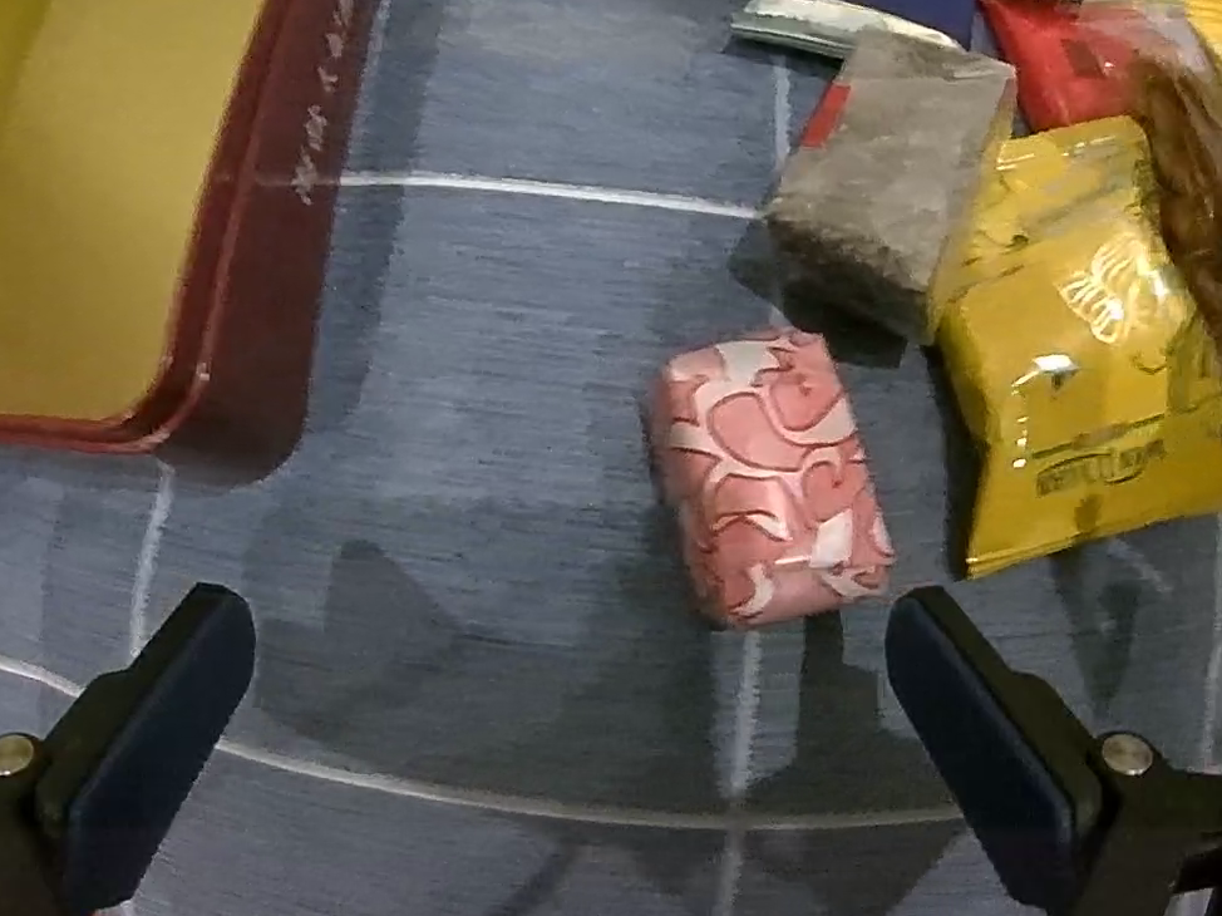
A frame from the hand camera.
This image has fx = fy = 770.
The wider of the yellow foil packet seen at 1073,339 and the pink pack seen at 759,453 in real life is the yellow foil packet.
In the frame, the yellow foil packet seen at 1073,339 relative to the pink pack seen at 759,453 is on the right.
